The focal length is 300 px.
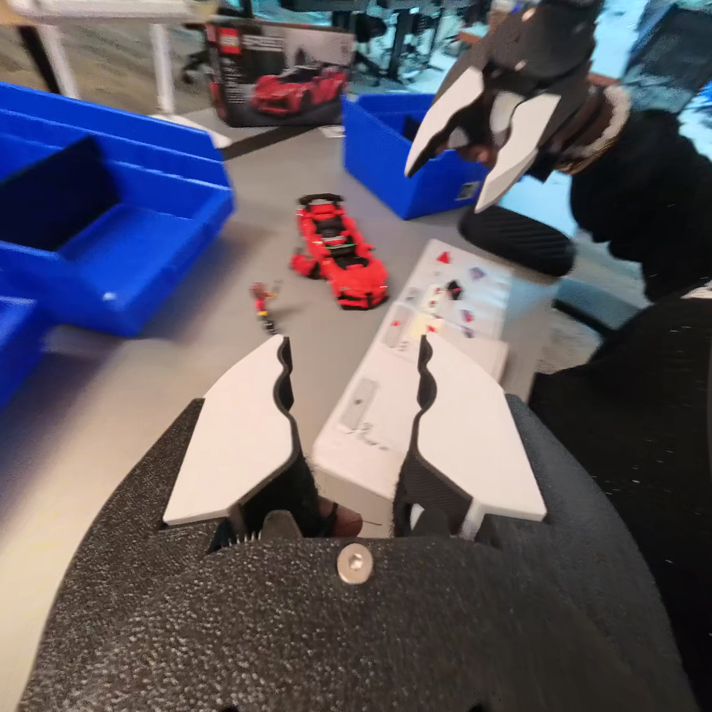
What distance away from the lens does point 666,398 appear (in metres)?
0.231

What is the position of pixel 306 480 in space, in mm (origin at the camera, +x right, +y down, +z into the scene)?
(-35, 89, 213)

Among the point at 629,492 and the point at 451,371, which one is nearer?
the point at 451,371

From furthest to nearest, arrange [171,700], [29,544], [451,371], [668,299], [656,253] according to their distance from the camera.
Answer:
[656,253] → [668,299] → [29,544] → [451,371] → [171,700]

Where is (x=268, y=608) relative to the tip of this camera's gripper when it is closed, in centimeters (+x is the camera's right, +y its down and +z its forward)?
(-1.3, 4.7, -9.9)

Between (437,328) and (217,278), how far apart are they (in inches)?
9.95

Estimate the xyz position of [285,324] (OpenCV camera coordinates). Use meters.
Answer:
(-0.075, -0.033, 0.317)

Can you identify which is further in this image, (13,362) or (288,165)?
(288,165)

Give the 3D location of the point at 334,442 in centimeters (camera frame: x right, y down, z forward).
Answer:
(-1.8, 7.2, 24.7)

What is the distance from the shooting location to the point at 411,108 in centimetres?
55.3

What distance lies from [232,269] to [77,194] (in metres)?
0.181

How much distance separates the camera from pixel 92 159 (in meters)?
0.333

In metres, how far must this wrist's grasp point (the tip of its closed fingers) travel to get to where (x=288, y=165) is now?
0.518

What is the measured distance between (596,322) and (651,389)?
0.262m

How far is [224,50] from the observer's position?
0.505 metres

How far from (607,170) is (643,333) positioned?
6.66 inches

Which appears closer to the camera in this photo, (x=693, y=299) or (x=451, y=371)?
(x=451, y=371)

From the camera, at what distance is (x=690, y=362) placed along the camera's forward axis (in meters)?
0.228

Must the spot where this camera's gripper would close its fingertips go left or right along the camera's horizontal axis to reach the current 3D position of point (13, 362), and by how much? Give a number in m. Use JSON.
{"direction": "left", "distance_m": 0.241}

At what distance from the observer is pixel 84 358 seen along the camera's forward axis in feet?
0.855

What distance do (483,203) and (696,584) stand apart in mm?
278

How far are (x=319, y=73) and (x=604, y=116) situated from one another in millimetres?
556

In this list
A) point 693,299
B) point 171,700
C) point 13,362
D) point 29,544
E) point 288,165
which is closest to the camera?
point 171,700

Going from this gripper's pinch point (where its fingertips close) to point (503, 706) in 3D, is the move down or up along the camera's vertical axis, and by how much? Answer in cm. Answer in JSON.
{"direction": "down", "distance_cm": 5.2}

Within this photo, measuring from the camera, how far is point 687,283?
1.063 feet

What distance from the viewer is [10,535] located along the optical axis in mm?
185

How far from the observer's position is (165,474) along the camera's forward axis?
0.226ft
